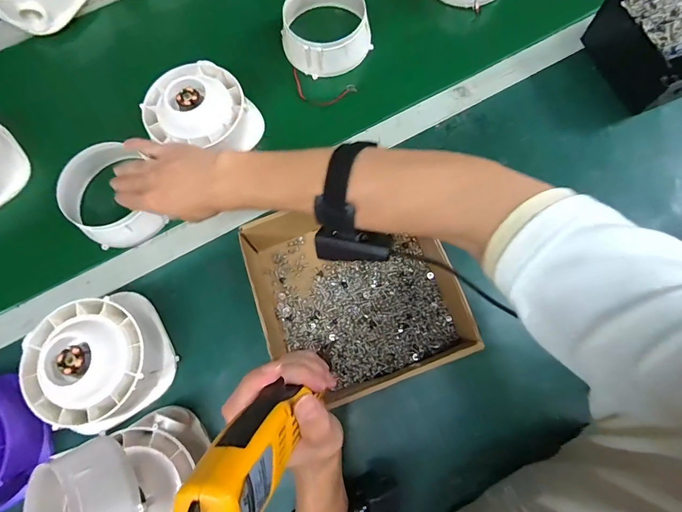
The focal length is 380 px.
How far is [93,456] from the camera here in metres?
0.329

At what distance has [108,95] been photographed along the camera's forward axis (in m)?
0.681

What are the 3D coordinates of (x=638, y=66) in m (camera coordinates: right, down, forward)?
(0.372, -0.236, 0.474)

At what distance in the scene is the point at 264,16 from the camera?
2.331ft

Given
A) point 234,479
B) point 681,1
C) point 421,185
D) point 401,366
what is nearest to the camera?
point 234,479

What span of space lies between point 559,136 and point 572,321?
349 millimetres

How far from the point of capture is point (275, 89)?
2.591 ft

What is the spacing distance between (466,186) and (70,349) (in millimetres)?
410

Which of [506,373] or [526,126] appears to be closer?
[506,373]

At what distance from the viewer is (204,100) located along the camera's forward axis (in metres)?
0.471

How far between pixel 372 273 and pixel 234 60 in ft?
1.832

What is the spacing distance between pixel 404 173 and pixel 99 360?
1.159ft

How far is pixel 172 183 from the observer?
35.7 centimetres

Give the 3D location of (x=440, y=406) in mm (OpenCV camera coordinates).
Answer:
(115, 173, 439)

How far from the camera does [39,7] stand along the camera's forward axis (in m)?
0.541

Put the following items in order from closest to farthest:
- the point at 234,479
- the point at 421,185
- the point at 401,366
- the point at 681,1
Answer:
the point at 234,479
the point at 421,185
the point at 401,366
the point at 681,1

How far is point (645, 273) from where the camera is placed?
0.654 ft

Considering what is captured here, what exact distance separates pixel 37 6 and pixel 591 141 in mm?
779

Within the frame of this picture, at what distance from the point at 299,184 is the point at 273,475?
0.670 ft

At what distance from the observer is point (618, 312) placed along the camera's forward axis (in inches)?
8.03

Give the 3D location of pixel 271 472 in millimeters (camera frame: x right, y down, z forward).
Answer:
(-37, 113, 199)

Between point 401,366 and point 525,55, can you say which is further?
point 525,55
